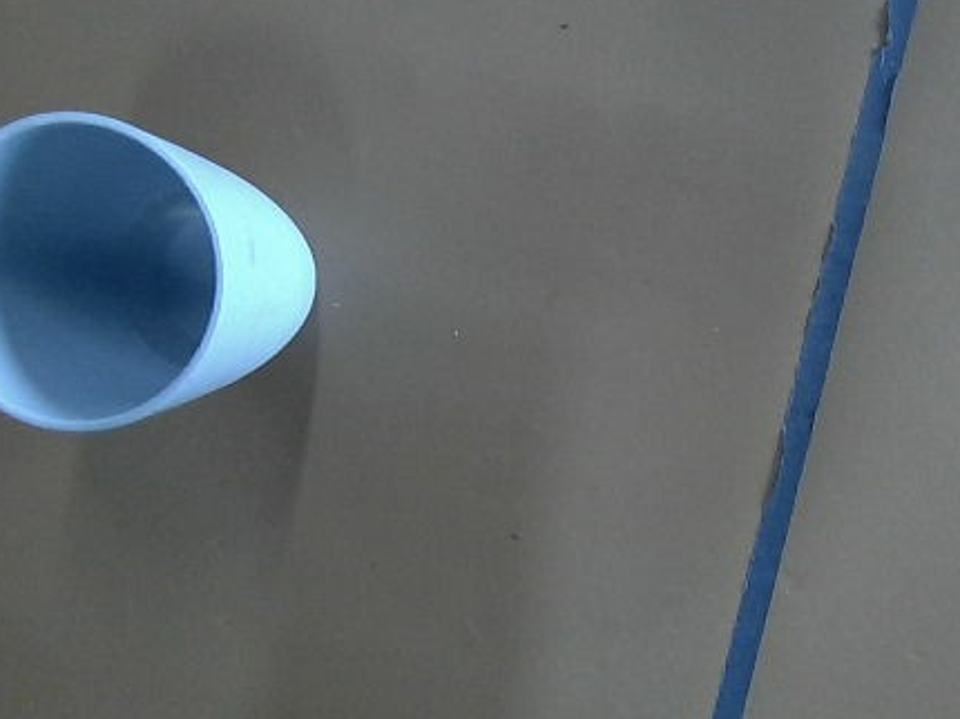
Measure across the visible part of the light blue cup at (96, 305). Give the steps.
Physical size ≈ 7.8 cm
Edges: (37, 425), (176, 147)
Size in the image = √((176 - 37)² + (425 - 147)²) = 311 px
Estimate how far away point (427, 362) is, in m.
0.359
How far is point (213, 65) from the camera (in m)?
0.357
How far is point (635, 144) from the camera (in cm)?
35.2
